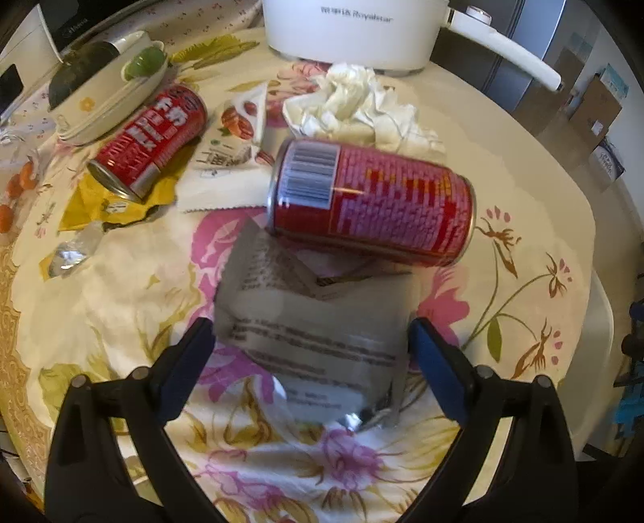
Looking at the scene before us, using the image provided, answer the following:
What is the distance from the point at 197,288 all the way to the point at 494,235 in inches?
7.47

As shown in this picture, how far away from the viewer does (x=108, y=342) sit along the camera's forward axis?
0.108 m

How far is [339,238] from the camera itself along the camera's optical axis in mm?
96

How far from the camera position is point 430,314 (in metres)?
0.116

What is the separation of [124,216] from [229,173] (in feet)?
0.281

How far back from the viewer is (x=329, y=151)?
9.1cm

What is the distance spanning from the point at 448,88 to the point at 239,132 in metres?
0.251

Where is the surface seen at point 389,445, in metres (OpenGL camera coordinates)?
(0.038, -0.094, -0.090)

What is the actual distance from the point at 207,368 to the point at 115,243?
0.109 metres

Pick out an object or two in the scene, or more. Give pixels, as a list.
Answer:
- white pot [350,31]
- crumpled printed paper [310,322]

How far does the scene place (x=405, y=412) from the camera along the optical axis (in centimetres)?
9.6

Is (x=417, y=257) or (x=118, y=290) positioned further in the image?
(x=118, y=290)

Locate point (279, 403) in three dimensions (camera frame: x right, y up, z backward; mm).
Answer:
(-15, -72, -102)

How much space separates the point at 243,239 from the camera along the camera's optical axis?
104mm

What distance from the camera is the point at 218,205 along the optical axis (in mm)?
130

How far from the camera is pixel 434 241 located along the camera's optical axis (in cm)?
8.9

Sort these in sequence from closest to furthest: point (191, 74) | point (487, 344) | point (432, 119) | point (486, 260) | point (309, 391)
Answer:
point (309, 391), point (487, 344), point (486, 260), point (432, 119), point (191, 74)

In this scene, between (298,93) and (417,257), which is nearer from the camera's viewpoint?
(417,257)
